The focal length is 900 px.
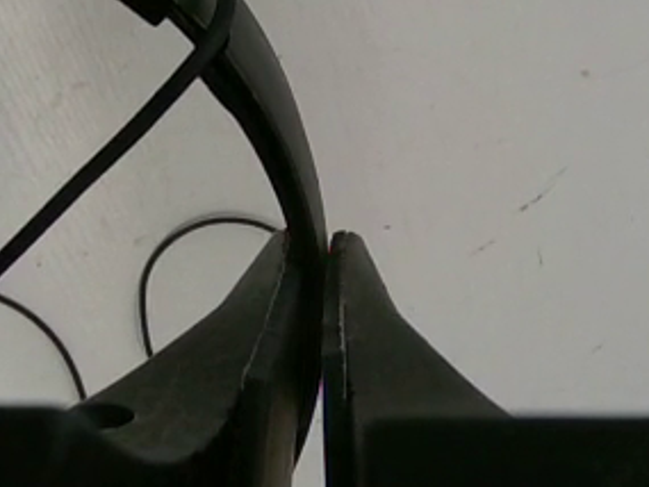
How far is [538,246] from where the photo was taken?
45.8 cm

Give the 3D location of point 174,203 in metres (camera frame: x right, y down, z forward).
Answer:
(-0.060, -0.017, 0.360)

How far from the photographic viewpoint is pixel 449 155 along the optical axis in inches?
16.37

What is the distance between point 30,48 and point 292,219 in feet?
0.744

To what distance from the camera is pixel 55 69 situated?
1.059ft

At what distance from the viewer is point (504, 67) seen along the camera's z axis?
0.416m

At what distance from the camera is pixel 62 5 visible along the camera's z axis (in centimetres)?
31.7

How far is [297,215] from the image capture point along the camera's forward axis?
12.4 cm

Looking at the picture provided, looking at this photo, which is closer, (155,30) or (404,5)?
(155,30)

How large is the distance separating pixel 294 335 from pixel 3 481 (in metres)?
0.065

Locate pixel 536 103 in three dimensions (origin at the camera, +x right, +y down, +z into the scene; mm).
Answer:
(104, -69, 431)

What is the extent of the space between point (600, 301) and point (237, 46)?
41.3cm

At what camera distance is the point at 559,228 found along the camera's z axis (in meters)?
0.462

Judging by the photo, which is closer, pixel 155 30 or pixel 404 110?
pixel 155 30

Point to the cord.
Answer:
(28,235)

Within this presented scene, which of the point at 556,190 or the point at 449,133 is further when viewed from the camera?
the point at 556,190

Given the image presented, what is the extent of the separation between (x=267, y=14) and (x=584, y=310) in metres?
0.247

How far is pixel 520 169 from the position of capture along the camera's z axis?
0.438 metres
